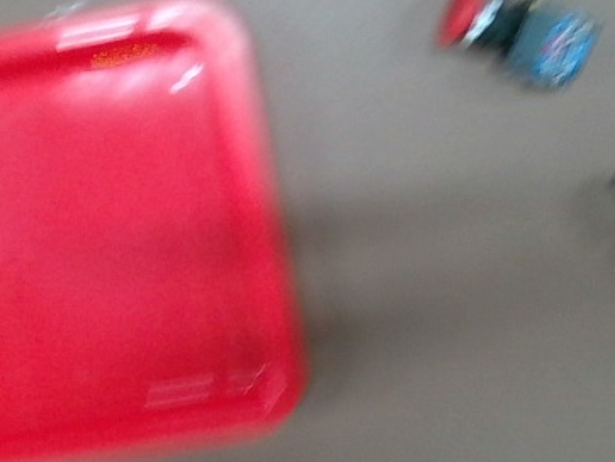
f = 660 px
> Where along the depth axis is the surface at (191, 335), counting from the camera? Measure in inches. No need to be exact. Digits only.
17
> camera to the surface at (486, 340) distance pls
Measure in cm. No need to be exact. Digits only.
44
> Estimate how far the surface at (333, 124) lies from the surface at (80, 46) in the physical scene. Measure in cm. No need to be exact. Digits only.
16
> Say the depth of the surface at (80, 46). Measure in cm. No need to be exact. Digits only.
39
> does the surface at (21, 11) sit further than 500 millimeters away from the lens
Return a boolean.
False
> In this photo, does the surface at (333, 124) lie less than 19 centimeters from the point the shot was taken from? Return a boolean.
False
